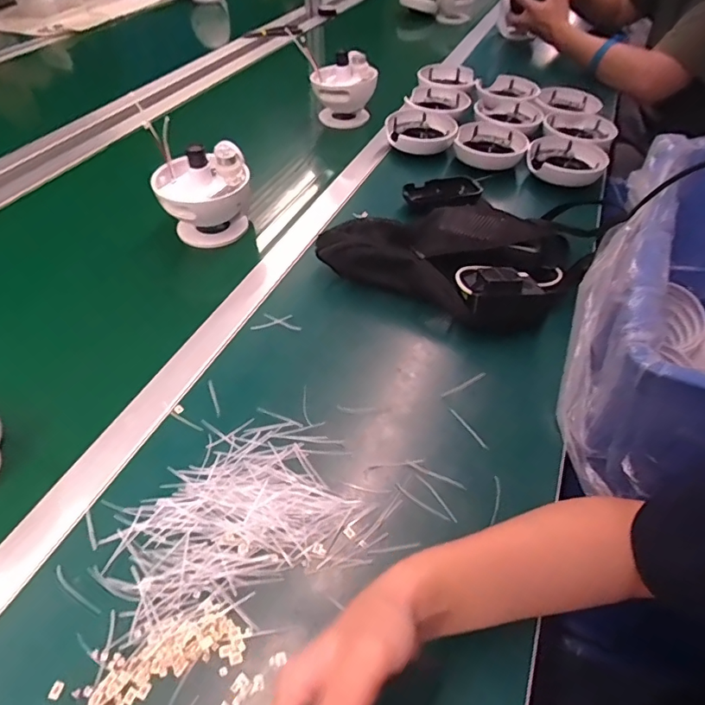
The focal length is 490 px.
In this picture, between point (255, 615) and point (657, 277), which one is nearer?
point (255, 615)

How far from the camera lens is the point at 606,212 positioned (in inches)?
25.81

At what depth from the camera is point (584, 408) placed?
457 millimetres

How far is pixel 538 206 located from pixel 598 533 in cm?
62.0

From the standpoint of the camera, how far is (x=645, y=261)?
1.416ft

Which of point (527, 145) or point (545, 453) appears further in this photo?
point (527, 145)

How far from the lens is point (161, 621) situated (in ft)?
1.110

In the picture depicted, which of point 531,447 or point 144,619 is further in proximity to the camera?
point 531,447

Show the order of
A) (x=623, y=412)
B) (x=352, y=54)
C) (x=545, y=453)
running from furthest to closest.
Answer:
(x=352, y=54), (x=545, y=453), (x=623, y=412)

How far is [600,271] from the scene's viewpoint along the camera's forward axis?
19.36 inches

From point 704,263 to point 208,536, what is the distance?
0.733m

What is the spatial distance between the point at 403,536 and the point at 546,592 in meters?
0.109

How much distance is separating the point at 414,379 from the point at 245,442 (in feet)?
0.565

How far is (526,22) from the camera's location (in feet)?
4.033

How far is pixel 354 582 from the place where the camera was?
358 millimetres

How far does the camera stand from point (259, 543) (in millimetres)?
377

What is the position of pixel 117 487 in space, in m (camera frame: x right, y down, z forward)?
(-0.194, 0.112, 0.407)

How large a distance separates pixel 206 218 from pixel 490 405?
0.406m

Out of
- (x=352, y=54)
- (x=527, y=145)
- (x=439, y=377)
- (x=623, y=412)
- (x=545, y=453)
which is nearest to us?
(x=623, y=412)

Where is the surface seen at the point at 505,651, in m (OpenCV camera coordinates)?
(0.102, 0.199, 0.327)

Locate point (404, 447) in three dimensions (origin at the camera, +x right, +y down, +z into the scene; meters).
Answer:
(0.046, 0.085, 0.437)

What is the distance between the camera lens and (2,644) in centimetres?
33.0

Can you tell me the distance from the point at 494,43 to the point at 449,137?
80.0 cm
